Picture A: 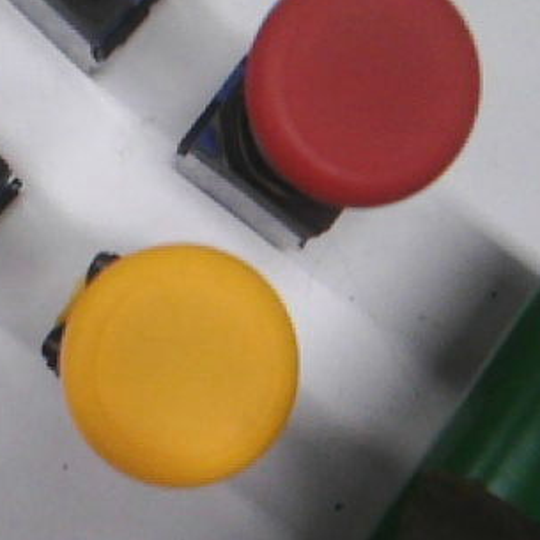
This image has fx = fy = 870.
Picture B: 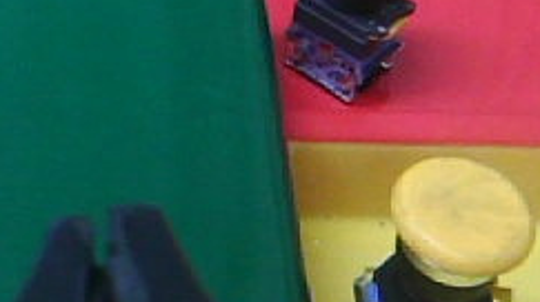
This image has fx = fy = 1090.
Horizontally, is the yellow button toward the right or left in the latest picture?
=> Right
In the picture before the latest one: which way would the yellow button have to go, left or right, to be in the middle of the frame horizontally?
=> Right
